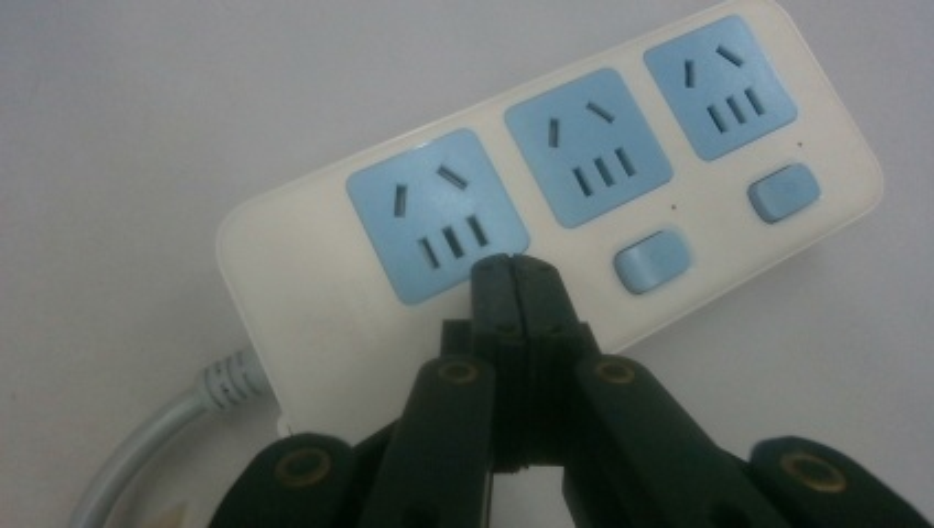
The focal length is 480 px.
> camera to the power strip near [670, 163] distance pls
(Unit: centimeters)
Close to 12.2cm.
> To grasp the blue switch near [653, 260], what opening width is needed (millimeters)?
Close to 12mm.
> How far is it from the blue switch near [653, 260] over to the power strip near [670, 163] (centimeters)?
Roughly 2.6cm.
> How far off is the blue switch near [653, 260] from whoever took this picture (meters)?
Roughly 0.116m.
